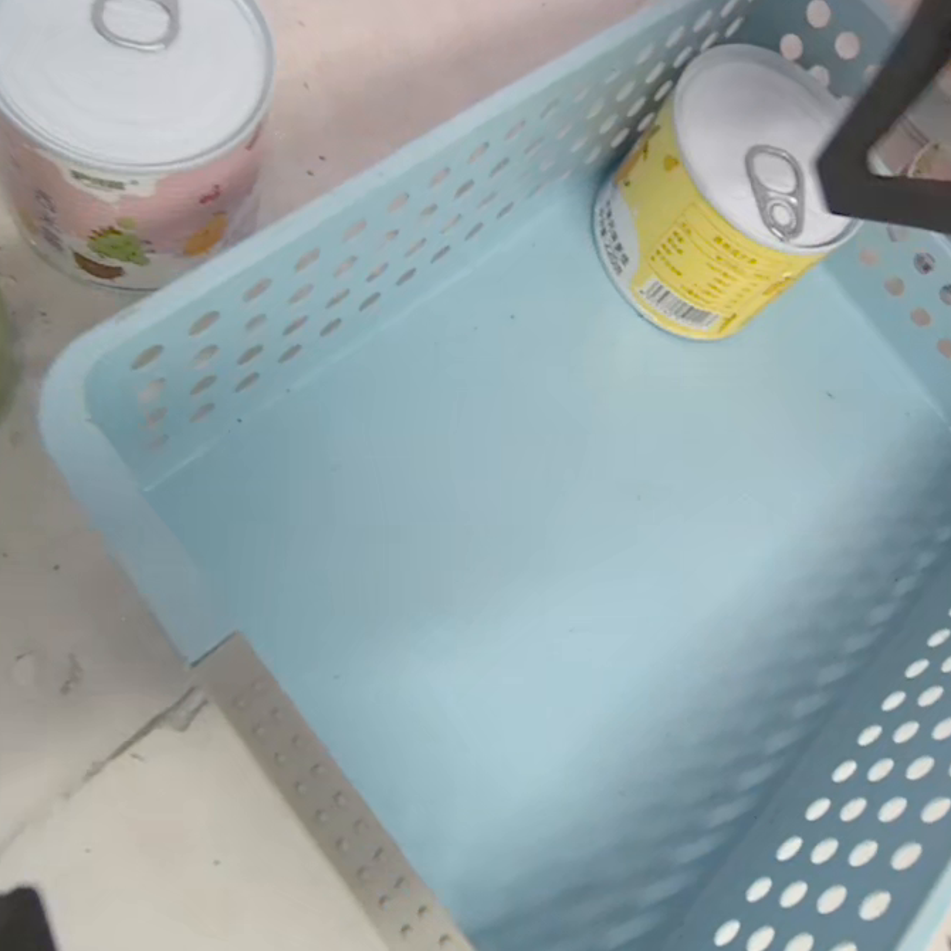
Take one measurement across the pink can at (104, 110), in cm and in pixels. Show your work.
Physical size ≈ 6.9 cm
Opposite edges: (10, 137), (274, 62)
Size in the image = √((274 - 10)² + (137 - 62)²) = 274 px
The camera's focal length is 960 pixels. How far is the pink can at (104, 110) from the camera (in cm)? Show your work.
Distance = focal length × physical size / size in the image = 960 × 6.9 / 274 = 24.2 cm
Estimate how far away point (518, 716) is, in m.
0.284
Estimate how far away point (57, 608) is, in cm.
25.5
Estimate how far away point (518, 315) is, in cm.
33.3
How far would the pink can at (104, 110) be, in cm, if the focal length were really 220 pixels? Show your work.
Distance = focal length × physical size / size in the image = 220 × 6.9 / 274 = 5.5 cm
